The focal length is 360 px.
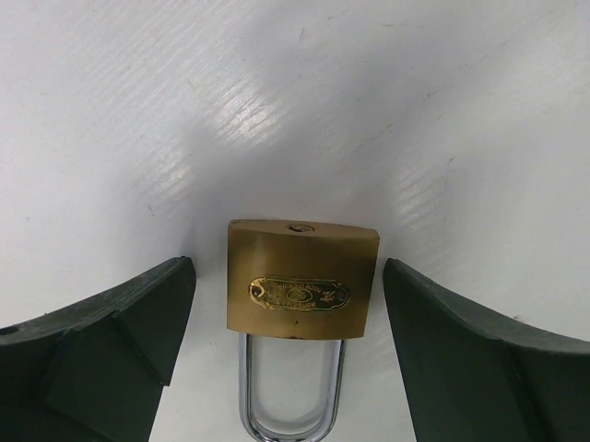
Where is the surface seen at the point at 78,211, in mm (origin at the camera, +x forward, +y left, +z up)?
(143, 88, 5)

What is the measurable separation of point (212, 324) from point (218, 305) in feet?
0.04

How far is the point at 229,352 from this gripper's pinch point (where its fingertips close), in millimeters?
54

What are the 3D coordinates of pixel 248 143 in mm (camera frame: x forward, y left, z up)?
(134, 19, 30)

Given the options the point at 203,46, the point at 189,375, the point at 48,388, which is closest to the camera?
the point at 48,388

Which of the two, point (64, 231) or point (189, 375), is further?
point (189, 375)

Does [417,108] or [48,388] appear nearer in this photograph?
[48,388]

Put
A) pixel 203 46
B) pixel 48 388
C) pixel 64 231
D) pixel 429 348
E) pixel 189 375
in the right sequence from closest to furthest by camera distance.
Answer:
pixel 48 388, pixel 429 348, pixel 203 46, pixel 64 231, pixel 189 375

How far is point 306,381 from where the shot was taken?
0.17m

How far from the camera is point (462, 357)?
0.255ft

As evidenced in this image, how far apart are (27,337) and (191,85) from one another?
9.4cm

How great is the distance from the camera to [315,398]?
175 millimetres

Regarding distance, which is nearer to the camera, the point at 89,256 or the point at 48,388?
the point at 48,388

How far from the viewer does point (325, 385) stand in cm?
17.3

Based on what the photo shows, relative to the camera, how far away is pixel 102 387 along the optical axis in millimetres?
84

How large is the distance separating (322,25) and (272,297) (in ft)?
0.32

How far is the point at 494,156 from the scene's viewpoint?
13.4 centimetres

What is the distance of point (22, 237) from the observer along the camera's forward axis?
0.483 feet

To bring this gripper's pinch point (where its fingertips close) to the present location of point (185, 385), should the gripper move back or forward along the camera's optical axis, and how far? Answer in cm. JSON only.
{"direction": "forward", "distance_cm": 2.4}

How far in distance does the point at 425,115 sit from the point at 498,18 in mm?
37

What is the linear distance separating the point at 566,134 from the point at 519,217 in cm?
3.4

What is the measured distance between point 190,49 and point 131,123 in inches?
1.36

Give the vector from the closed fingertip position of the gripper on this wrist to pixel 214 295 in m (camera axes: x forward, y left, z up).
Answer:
(0.006, 0.032, -0.014)

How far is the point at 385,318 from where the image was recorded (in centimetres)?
15.9

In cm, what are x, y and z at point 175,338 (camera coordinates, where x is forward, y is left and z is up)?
(13.1, 4.5, -4.2)

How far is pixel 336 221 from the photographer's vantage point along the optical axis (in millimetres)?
144

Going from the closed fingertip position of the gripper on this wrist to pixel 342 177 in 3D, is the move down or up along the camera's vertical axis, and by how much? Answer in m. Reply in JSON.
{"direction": "up", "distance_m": 0.034}
